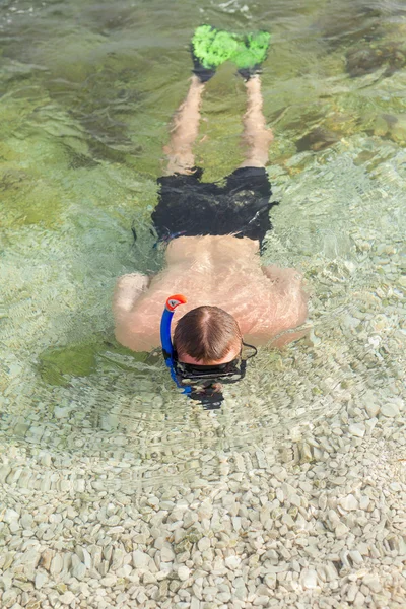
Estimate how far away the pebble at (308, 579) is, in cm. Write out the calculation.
Endpoints: (308, 569), (308, 589)
True size: about 10.0 cm
Size in the image = 589 - 569 = 20 px
Focal length: about 590 px
Distance = focal length * true size / size in the image = 590 * 10.0 / 20 = 295.0 cm
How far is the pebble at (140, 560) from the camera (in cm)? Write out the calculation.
Endpoints: (138, 550), (138, 569)
True size: about 9.9 cm
Size in the image = 569 - 550 = 19 px
Distance = focal length * true size / size in the image = 590 * 9.9 / 19 = 307.4 cm
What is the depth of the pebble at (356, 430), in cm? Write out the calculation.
Endpoints: (348, 430), (365, 430)
True size: about 10.5 cm
Size in the image = 365 - 348 = 17 px
Distance = focal length * true size / size in the image = 590 * 10.5 / 17 = 364.4 cm
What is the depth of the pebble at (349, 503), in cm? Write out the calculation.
Endpoints: (338, 502), (358, 502)
True size: about 10.9 cm
Size in the image = 358 - 338 = 20 px
Distance = focal length * true size / size in the image = 590 * 10.9 / 20 = 321.6 cm
